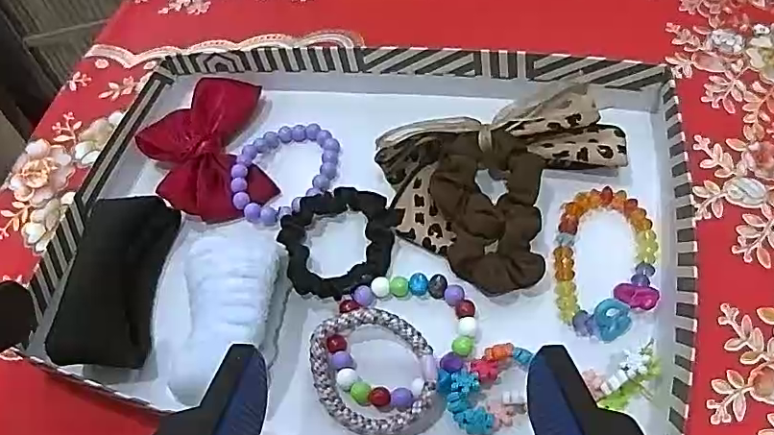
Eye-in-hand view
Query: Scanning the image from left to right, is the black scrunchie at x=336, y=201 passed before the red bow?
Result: no
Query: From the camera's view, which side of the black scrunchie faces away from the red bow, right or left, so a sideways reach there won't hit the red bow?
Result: right
